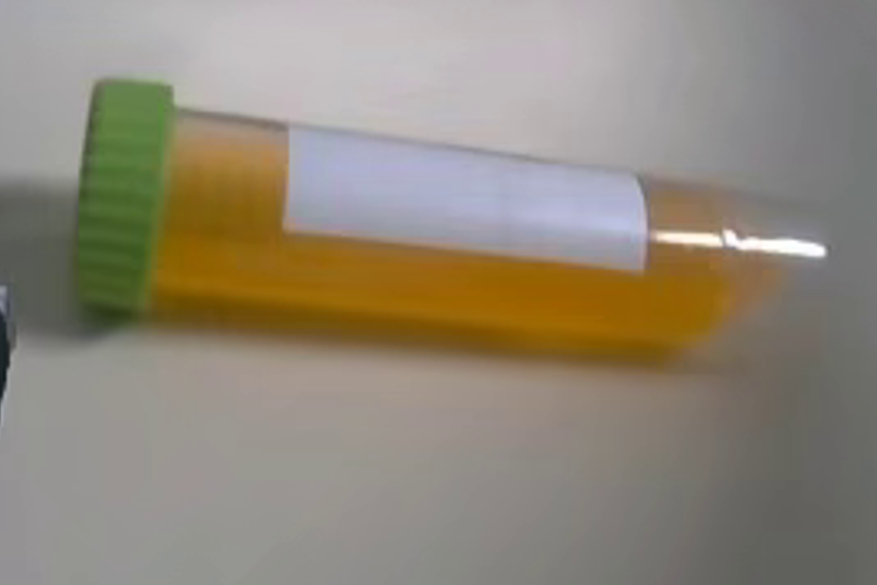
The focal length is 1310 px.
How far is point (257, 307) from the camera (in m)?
0.204
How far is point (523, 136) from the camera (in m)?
0.247
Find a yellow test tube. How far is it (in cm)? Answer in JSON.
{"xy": [215, 218], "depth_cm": 18.4}
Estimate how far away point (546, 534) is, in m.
0.184
